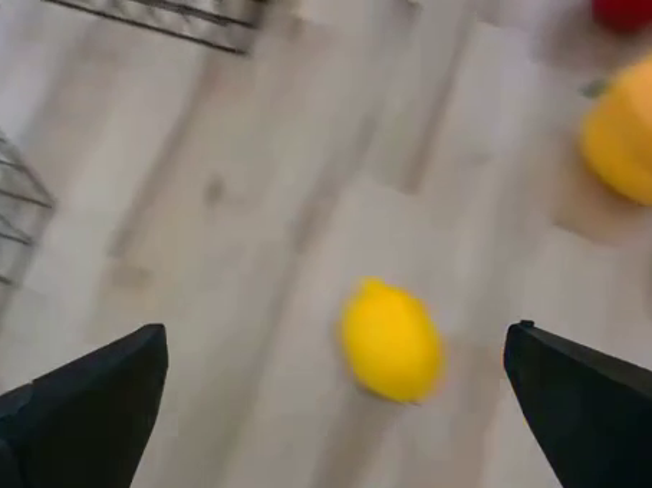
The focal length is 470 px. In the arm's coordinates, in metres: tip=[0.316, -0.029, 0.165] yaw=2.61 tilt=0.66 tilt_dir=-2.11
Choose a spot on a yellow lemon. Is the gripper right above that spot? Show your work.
Yellow lemon: pixel (394, 350)
Going straight down, the gripper lands at: (314, 385)
Error right in the picture: about 0.039 m
Error up in the picture: about 0.015 m
Picture right, in the arm's axes = (cos(yaw), sin(yaw)) = (cos(2.61), sin(2.61)) = (-0.862, 0.507)
Picture up, in the arm's axes = (-sin(yaw), cos(yaw)) = (-0.507, -0.862)
Move = error right * picture right + error up * picture up = 0.039 * (-0.862, 0.507) + 0.015 * (-0.507, -0.862) = (-0.041, 0.007) m
Target = tip + move = (0.316, -0.029) + (-0.041, 0.007) = (0.275, -0.022) m
Distance to move = sqrt((-0.041)^2 + 0.007^2) = 0.042 m
Lined up (within 0.02 m)? 0.042 >= 0.02, so no
